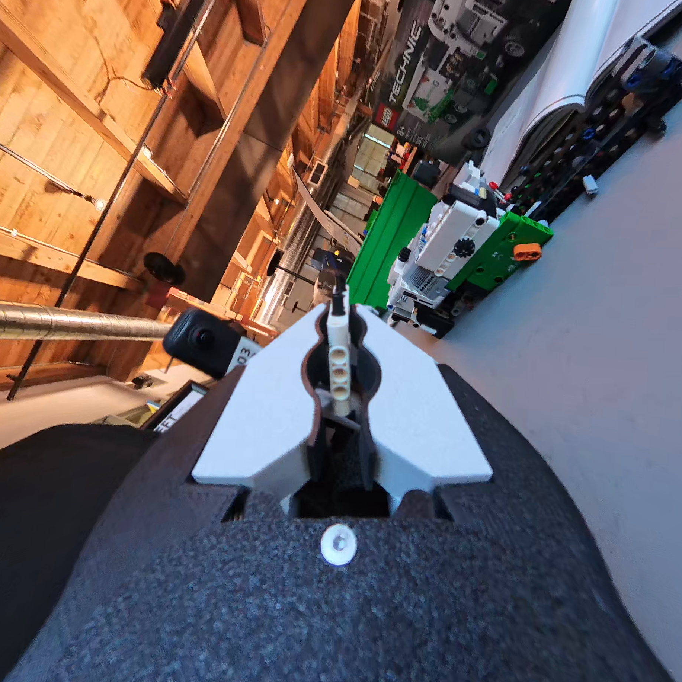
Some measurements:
[request] So how far away from us is point x=262, y=23 in this picture?
[reply] Estimated at 12.3 ft.
[request] Estimate the true distance between point x=346, y=500 and point x=264, y=63.
[reply] I get 18.4 ft.
[request] Could you estimate how far point x=243, y=111 is from the camera?
[reply] I'd say 13.5 ft.
